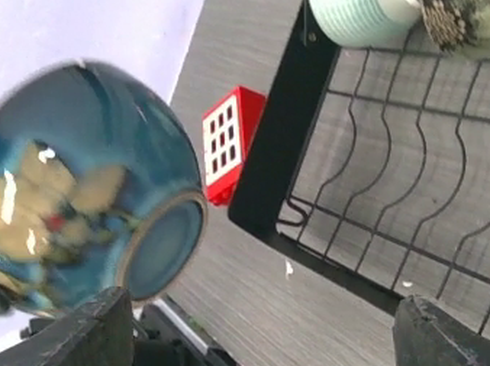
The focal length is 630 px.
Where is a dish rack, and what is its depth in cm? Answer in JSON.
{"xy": [480, 194], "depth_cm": 40.1}
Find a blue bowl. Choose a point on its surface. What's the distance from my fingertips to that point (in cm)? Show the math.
Where the fingertips would meet: at (262, 303), depth ≈ 14.9 cm
Blue bowl: at (76, 204), depth ≈ 24.6 cm
Ahead = object depth − fingertip depth = 24.6 − 14.9 = 9.7 cm
Right of the fingertips ≈ -7.5 cm
Down from the fingertips ≈ -2.7 cm
Total distance = √(ahead² + right² + down²) = √(9.7² + (-7.5)² + (-2.7)²) = 12.6 cm
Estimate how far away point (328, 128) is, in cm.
51.7
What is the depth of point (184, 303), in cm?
65.7
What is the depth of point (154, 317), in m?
0.673
